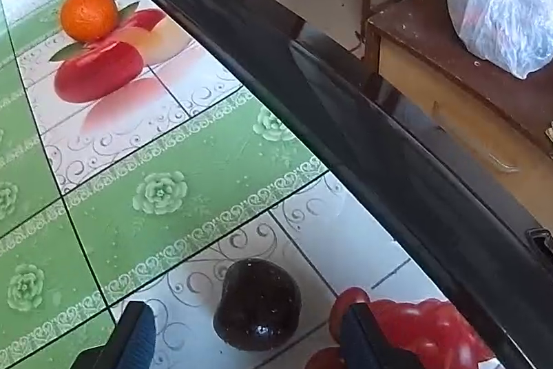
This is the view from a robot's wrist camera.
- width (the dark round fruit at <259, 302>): 24 mm
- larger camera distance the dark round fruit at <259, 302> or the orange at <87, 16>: the orange
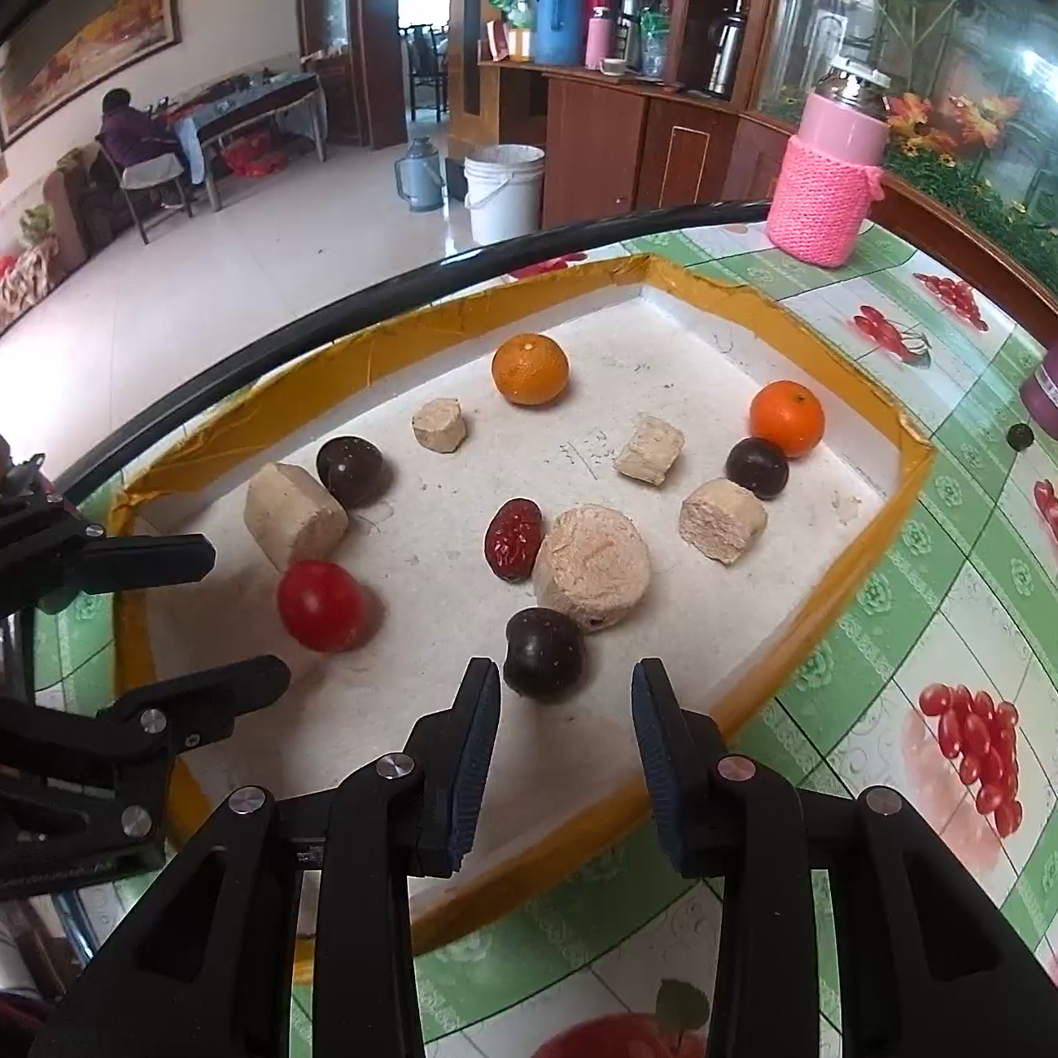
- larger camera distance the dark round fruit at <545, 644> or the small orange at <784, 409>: the small orange
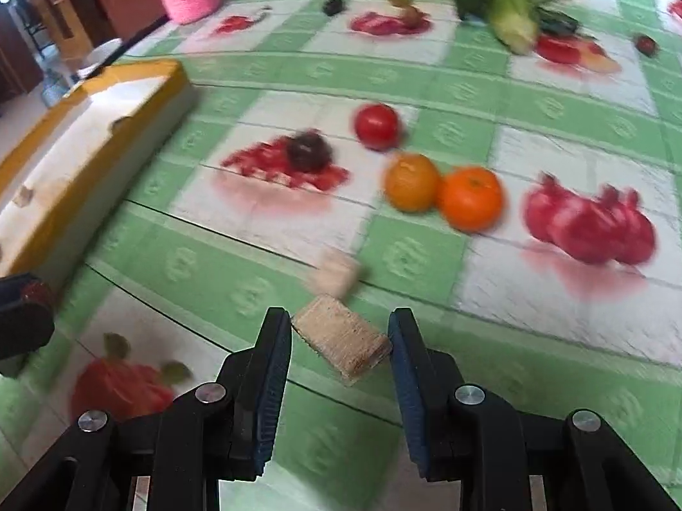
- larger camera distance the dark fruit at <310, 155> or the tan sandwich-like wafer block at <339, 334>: the dark fruit
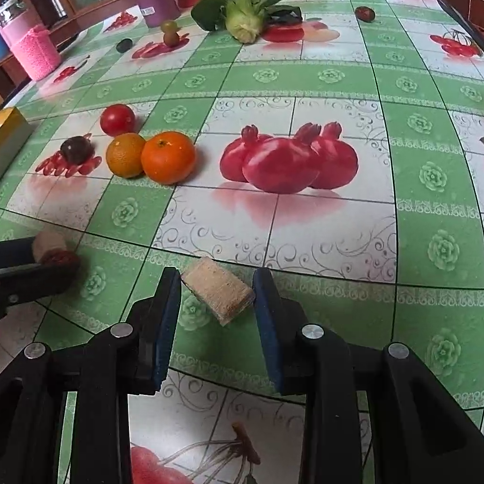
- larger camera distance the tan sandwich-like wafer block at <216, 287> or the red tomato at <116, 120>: the red tomato
